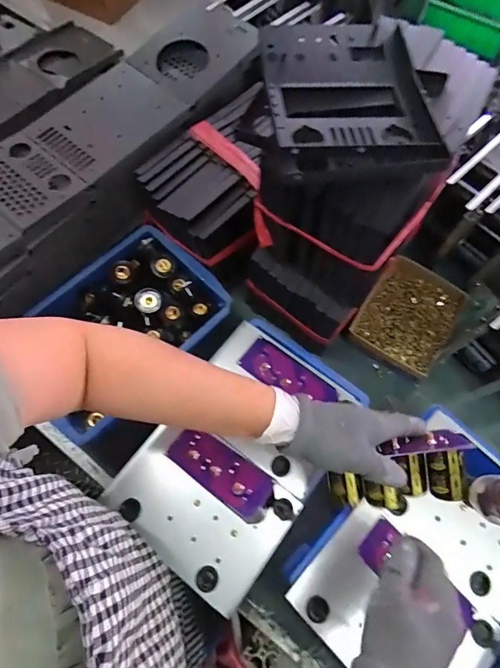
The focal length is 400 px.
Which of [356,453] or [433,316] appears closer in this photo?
[356,453]

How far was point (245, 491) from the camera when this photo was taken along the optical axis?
450mm

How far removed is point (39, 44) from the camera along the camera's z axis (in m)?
0.823

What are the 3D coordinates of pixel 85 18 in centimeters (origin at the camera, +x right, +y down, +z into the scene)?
(-37.1, -71.1, 89.9)

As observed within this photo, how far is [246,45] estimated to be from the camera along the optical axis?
0.635 metres

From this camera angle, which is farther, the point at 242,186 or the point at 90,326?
the point at 242,186

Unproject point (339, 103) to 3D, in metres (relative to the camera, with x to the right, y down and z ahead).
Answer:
(0.091, -0.235, 0.406)

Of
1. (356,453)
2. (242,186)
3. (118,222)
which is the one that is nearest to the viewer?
(356,453)

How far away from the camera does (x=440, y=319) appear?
25.24 inches

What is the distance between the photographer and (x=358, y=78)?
0.416 meters

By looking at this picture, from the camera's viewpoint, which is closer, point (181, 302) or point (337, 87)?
point (337, 87)

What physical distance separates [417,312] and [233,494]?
41.7 centimetres

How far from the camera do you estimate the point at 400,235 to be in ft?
1.442

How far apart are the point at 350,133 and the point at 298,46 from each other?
11.7cm

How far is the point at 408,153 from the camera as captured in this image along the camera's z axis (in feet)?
1.169

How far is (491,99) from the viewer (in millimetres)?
735

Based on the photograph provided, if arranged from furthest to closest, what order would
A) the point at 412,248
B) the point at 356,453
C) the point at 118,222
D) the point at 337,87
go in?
the point at 412,248
the point at 118,222
the point at 337,87
the point at 356,453

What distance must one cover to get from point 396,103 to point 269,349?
0.324 metres

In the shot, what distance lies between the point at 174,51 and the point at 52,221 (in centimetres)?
35.9

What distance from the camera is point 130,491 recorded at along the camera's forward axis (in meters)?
0.487

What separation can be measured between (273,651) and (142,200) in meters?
0.669

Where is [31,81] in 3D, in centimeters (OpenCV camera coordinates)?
(-42.6, -49.2, 77.8)

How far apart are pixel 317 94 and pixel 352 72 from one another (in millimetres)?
49
